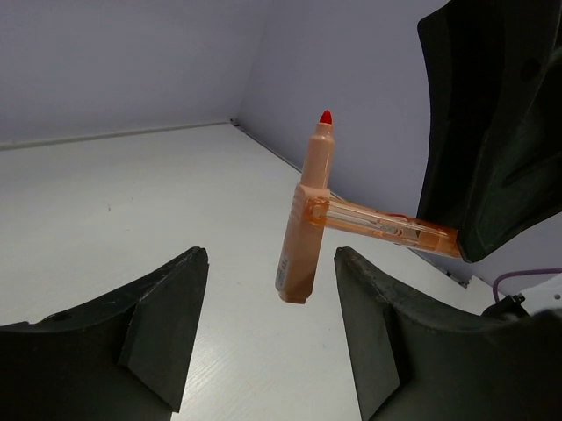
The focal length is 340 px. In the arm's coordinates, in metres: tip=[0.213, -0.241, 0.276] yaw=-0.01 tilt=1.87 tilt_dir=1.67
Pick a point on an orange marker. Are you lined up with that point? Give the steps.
Orange marker: pixel (307, 228)
Where the gripper would land if it went straight down: (270, 252)
Gap right in the picture ≈ 0.009 m
Gap up in the picture ≈ -0.008 m (measured in the arm's xy plane; from this camera angle, the point appears above the landing spot)
Picture right, in the arm's axes = (cos(yaw), sin(yaw)) = (cos(-0.01), sin(-0.01)) = (1.000, -0.010)
Picture up, in the arm's axes = (-sin(yaw), cos(yaw)) = (0.010, 1.000)
Move = gap right · picture right + gap up · picture up = 0.009 · (1.000, -0.010) + (-0.008) · (0.010, 1.000) = (0.009, -0.008) m
New position = tip + move = (0.213, -0.241) + (0.009, -0.008) = (0.222, -0.249) m
Length of the move = √(0.009² + (-0.008)²) = 0.012 m
Lined up (within 0.02 m)? 0.012 < 0.02, so yes
